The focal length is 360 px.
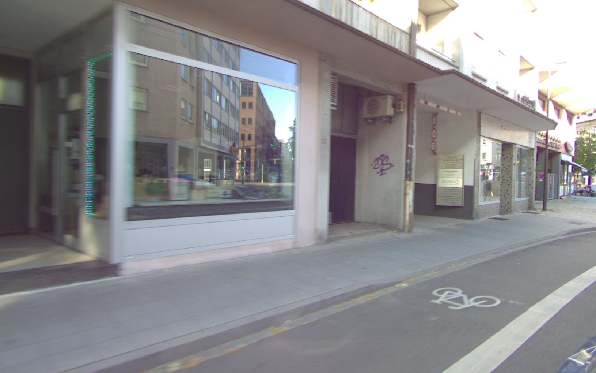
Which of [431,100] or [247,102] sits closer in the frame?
[247,102]

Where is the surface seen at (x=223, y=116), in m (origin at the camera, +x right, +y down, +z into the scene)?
(-2.01, -1.81, 9.69)

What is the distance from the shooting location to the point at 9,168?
6.52 m

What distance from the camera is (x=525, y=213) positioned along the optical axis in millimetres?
15492

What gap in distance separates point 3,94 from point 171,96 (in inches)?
175

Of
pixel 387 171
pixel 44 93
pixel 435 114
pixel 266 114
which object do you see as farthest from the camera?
pixel 435 114

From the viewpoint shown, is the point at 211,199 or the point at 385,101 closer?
the point at 211,199

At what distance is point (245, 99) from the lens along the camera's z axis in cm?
894

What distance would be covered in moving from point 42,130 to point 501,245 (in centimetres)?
996

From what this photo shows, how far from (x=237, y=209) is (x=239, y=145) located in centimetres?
255

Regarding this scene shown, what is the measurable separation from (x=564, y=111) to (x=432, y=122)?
20552mm

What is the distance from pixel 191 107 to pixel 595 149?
4691 cm

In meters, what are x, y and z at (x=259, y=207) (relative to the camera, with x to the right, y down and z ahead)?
(-0.68, 0.35, 6.35)

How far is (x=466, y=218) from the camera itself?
13.0 meters

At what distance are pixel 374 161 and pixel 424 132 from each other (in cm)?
518

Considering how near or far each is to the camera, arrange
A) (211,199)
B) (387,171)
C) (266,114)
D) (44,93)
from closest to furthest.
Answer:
(211,199)
(44,93)
(266,114)
(387,171)

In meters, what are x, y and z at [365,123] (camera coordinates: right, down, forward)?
(1.90, -1.71, 10.24)

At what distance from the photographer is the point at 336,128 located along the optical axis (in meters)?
9.68

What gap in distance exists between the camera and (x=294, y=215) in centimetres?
685

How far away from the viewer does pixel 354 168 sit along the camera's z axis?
10.3 m

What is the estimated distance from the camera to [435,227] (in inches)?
413

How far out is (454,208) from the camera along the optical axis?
13.5 metres

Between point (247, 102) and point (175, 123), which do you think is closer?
point (247, 102)
